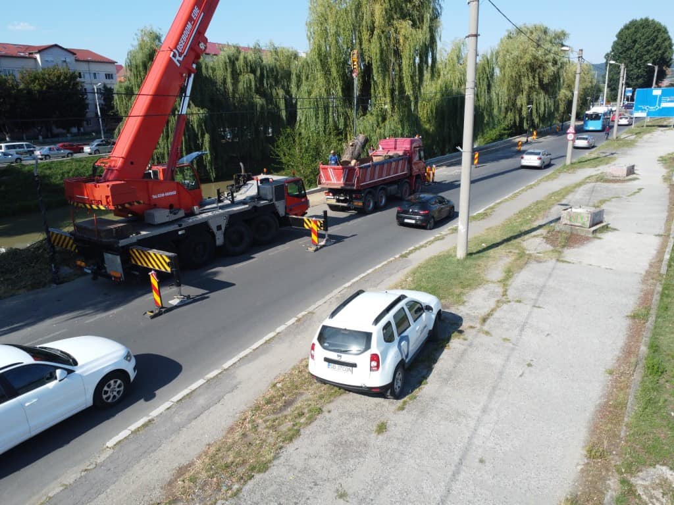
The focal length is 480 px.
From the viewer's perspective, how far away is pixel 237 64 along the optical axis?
120 ft

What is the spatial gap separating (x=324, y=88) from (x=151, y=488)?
28.2 meters

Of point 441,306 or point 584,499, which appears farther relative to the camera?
point 441,306

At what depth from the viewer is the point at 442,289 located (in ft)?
40.8

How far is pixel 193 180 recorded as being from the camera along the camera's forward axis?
1584cm

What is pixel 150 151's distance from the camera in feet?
46.4

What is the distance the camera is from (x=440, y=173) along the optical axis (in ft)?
116

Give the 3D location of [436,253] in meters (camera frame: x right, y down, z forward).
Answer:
(3.36, 0.03, 16.27)

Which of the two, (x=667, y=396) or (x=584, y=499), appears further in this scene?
(x=667, y=396)

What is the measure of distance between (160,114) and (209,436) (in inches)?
387

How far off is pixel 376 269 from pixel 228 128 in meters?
25.8

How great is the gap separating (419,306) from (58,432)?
257 inches

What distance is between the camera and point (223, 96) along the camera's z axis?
35906mm

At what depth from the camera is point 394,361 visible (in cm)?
781

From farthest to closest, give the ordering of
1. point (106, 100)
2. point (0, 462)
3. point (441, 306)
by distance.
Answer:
point (106, 100)
point (441, 306)
point (0, 462)

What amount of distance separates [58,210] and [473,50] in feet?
105

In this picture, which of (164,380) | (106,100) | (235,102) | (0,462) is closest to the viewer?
(0,462)

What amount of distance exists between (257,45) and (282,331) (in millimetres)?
35301

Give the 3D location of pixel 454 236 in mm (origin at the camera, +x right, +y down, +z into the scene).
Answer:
(4515, -620, 18406)

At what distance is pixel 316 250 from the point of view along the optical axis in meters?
17.3

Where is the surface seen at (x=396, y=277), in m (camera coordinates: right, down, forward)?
(1.75, 0.72, 14.05)

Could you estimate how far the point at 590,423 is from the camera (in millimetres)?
7176

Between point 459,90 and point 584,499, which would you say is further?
point 459,90
